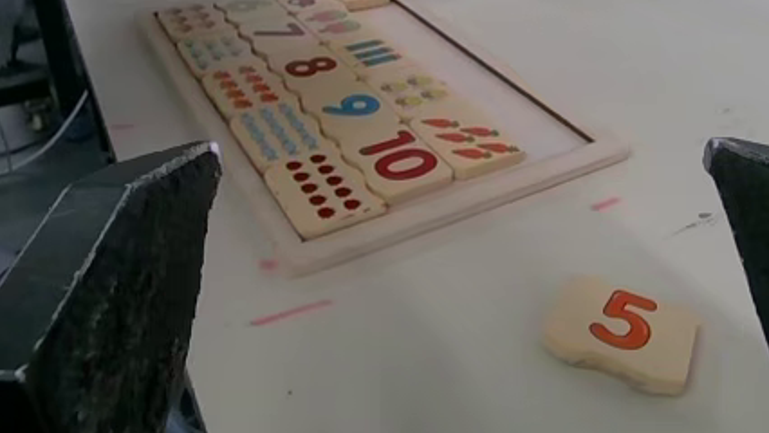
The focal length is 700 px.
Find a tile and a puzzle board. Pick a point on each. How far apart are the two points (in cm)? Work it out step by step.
Tile: at (627, 334), depth ≈ 18.0 cm
Puzzle board: at (551, 150), depth ≈ 25.5 cm
Gap in the image plane ≈ 4.4 cm
Depth gap = 25.5 - 18.0 = 7.5 cm
Straight-line distance = √(gap in the image plane² + depth gap²) = √(4.4² + 7.5²) = 8.7 cm
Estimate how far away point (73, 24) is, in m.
0.34
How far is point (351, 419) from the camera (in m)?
0.16
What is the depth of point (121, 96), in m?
0.28
